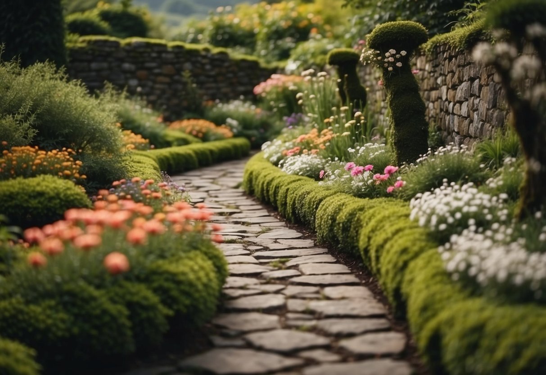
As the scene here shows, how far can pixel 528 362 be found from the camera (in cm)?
272

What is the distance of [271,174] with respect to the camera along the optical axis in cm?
823

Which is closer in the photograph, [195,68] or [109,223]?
[109,223]

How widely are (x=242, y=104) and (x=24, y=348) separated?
1288 centimetres

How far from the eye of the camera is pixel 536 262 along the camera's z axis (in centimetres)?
325

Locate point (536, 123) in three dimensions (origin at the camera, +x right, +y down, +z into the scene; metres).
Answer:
(1.60, -0.39, 3.77)

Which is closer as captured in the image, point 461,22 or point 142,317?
point 142,317

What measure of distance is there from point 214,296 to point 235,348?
1.88 feet

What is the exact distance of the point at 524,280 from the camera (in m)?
3.16

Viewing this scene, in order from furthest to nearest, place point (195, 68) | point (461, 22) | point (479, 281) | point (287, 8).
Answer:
point (287, 8) → point (195, 68) → point (461, 22) → point (479, 281)

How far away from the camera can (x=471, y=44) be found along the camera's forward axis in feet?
20.6

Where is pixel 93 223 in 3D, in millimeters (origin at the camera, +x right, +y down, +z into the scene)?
(-1072, 214, 3725)

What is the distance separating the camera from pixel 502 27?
4195 mm

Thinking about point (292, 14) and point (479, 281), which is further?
point (292, 14)

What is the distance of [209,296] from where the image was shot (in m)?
4.03

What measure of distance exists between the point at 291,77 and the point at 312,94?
313 centimetres

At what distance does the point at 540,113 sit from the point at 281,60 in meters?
13.5

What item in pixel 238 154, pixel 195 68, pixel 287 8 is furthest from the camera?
pixel 287 8

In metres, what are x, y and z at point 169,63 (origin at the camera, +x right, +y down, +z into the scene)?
(-2.59, -3.10, 15.63)

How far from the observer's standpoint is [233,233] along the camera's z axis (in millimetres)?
6641

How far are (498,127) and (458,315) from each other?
10.3 feet

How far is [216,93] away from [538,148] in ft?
43.2

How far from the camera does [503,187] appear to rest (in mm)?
4660
